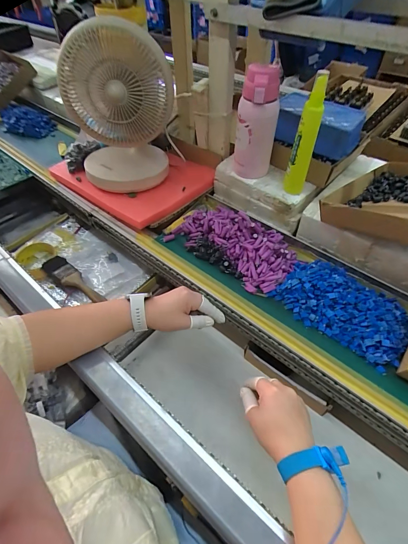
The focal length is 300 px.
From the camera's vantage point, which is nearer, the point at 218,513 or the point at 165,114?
the point at 218,513

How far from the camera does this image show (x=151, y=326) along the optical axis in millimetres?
461

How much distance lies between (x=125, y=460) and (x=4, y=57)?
1295mm

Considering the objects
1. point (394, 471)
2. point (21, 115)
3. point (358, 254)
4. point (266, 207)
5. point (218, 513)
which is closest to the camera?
point (218, 513)

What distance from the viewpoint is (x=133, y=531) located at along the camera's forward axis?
276 mm

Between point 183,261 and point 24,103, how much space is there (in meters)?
0.89

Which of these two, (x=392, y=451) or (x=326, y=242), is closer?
(x=392, y=451)

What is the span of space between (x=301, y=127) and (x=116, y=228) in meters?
0.41

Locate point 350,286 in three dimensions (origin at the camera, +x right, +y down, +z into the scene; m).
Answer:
(0.245, 0.025, 0.502)

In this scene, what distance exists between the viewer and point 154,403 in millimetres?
418

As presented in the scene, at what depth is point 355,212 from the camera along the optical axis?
0.51 metres

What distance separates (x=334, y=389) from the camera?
1.464 ft

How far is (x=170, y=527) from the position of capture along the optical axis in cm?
43.5

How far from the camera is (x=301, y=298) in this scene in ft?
1.67

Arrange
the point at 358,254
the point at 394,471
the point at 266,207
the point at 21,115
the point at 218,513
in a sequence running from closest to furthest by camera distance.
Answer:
the point at 218,513 → the point at 394,471 → the point at 358,254 → the point at 266,207 → the point at 21,115

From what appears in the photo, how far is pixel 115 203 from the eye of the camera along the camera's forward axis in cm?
64.4

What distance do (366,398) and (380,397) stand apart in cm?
1.8

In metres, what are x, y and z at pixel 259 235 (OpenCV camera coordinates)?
(0.107, -0.070, 0.577)

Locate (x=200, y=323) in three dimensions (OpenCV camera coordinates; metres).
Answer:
(-0.005, 0.080, 0.468)

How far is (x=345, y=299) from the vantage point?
0.49 metres

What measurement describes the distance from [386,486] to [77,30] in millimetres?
847

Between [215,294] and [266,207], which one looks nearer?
[215,294]

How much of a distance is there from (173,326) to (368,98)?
0.84 meters
